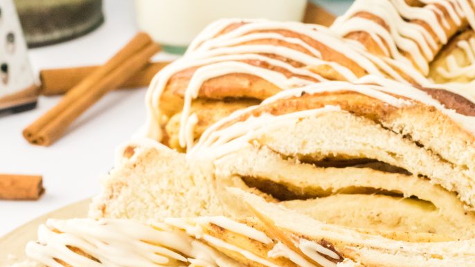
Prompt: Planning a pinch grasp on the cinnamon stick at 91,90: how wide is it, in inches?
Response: The cinnamon stick at 91,90: about 0.5 inches.

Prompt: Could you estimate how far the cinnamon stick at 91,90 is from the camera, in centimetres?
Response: That's 85.9 centimetres.

